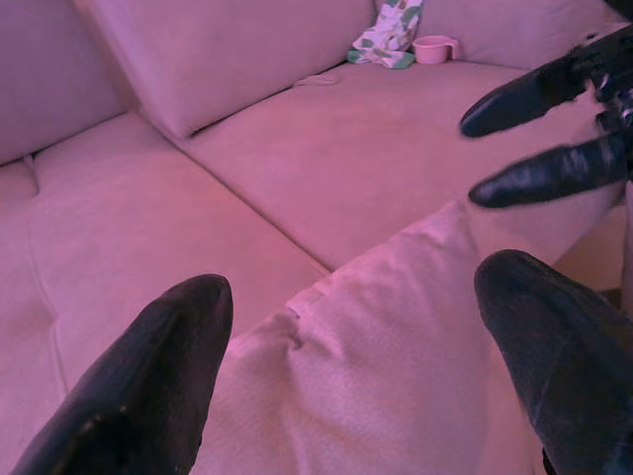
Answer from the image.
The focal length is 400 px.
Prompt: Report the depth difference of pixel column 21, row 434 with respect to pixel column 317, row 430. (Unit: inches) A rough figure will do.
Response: 6 inches

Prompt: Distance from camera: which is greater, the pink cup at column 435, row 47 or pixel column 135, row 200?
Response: The pink cup at column 435, row 47

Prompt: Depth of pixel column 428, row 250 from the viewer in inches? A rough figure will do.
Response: 10 inches

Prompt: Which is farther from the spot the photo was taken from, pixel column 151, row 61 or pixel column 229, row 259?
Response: Pixel column 151, row 61

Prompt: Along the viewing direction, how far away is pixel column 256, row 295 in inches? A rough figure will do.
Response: 17 inches

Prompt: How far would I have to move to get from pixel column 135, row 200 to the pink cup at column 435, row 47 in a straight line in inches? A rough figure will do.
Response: 26 inches

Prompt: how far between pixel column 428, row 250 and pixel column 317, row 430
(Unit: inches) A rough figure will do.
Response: 5 inches

